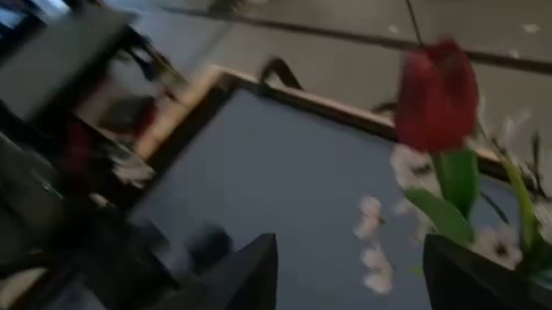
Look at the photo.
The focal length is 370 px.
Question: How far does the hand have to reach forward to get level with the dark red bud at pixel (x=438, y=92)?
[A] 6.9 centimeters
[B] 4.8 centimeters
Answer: B

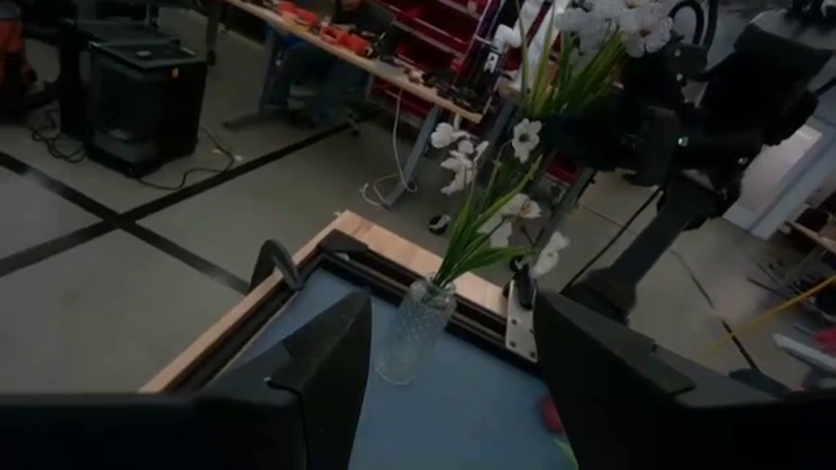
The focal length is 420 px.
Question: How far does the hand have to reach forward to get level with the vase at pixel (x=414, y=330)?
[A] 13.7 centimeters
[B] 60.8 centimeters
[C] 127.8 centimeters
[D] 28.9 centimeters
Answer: D

